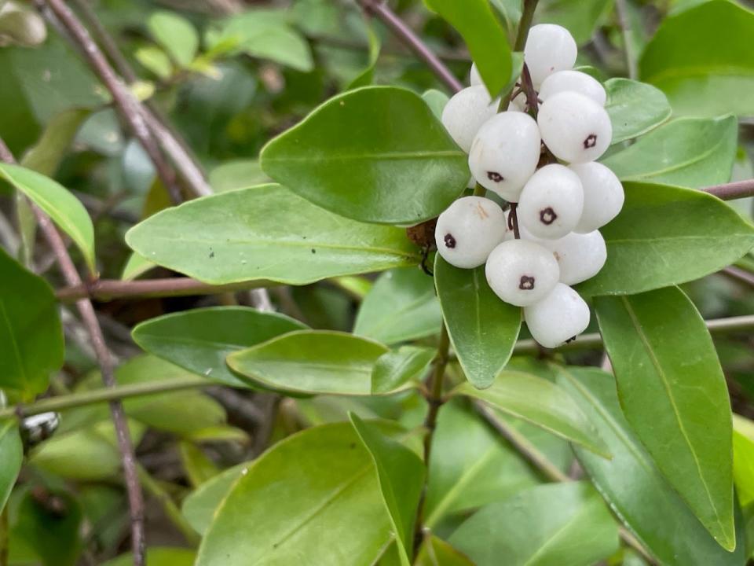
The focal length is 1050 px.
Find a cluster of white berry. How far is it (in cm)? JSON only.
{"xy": [534, 187], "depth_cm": 10.0}
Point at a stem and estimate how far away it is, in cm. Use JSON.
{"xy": [433, 420], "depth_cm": 14.6}
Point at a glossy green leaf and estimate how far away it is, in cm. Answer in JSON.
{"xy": [267, 239], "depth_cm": 12.3}
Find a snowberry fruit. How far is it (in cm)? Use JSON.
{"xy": [506, 153], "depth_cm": 9.9}
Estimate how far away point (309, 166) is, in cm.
10.4
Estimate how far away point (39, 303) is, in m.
0.14
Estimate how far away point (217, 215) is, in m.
0.12
